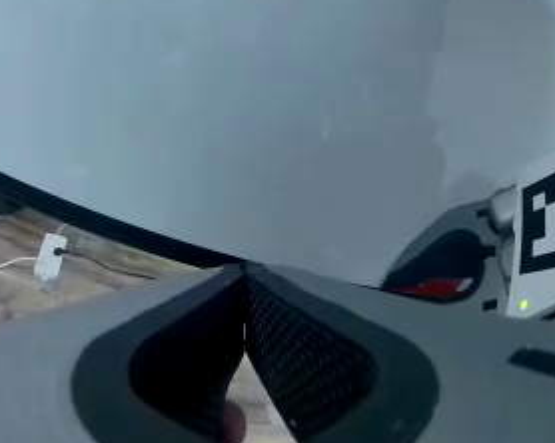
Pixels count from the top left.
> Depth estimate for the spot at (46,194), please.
19.5 cm or so.
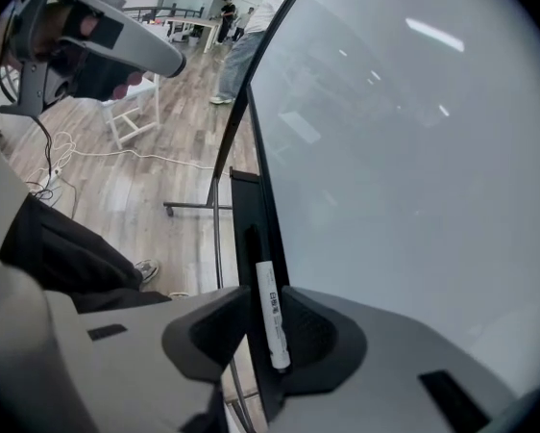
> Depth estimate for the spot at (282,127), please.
16.4 cm or so.
